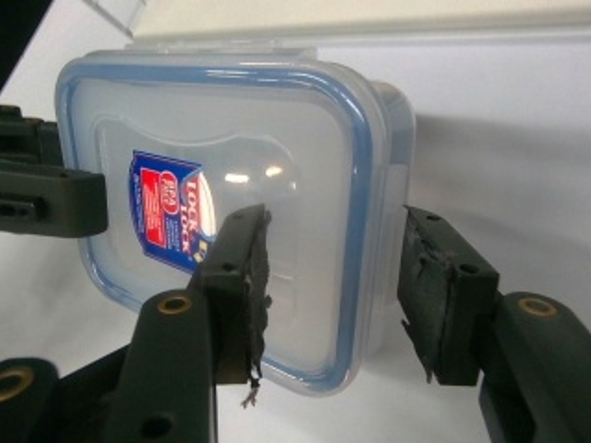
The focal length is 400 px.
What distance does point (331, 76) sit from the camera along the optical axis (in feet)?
0.254

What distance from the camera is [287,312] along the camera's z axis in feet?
0.309

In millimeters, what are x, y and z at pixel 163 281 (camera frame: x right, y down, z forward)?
(-41, 19, 124)

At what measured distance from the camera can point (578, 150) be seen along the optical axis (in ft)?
0.450

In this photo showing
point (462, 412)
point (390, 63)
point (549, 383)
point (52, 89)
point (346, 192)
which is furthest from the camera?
point (52, 89)

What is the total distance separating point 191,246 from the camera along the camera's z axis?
0.353ft

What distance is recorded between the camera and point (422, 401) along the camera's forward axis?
0.136 metres

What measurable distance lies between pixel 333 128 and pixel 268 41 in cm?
17.8

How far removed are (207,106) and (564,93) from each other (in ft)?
0.427

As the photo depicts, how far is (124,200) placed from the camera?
128 mm

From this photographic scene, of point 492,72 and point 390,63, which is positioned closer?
point 492,72

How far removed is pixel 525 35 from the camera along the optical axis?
15.8cm

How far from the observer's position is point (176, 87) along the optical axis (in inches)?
3.93

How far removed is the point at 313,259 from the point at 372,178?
2.3cm

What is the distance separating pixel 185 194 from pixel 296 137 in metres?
0.037

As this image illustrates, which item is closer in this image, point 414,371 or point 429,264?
point 429,264

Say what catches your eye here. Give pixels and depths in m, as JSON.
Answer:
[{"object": "red-blue label", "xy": [168, 222], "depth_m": 0.112}]

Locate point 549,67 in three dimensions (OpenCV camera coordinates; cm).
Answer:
(9.6, -5.8, 15.2)
